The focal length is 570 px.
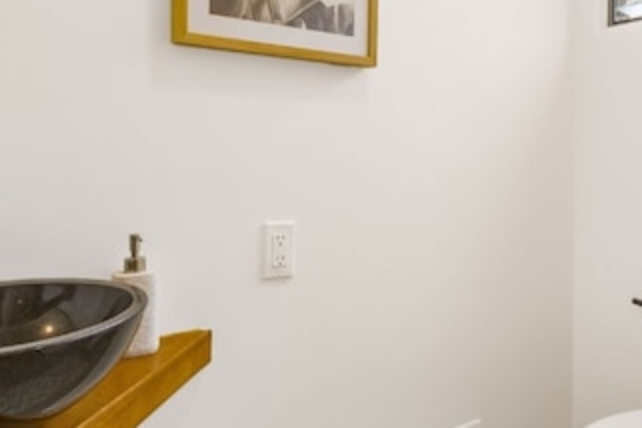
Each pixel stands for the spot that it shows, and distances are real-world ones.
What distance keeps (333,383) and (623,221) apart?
1.08 m

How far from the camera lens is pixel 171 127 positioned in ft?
3.79

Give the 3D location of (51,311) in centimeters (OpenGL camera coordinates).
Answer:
(-42, -15, -92)

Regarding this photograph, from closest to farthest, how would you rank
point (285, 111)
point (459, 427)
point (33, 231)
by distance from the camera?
point (33, 231), point (285, 111), point (459, 427)

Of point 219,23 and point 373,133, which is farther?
point 373,133

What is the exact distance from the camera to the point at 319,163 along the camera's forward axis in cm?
134

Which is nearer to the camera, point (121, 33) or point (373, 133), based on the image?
point (121, 33)

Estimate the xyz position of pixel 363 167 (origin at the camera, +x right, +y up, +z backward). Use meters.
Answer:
(0.11, 0.12, -1.40)

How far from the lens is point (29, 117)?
102cm

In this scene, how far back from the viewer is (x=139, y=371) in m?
0.97

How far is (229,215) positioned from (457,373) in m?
0.85

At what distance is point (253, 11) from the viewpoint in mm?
1197

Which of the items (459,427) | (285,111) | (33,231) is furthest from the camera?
(459,427)

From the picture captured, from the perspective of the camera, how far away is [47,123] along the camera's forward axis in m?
1.04

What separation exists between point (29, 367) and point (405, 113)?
3.57 ft

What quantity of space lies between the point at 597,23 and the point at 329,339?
4.47 ft

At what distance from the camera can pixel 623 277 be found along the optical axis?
5.86 feet

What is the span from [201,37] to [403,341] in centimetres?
92

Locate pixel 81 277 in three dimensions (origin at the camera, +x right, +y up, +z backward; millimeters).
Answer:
(-442, -113, -1089)

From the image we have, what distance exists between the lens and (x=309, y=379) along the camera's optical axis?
1.37 meters

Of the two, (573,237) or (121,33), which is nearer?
(121,33)

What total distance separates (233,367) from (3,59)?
0.75 m

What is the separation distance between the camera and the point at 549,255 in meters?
1.85
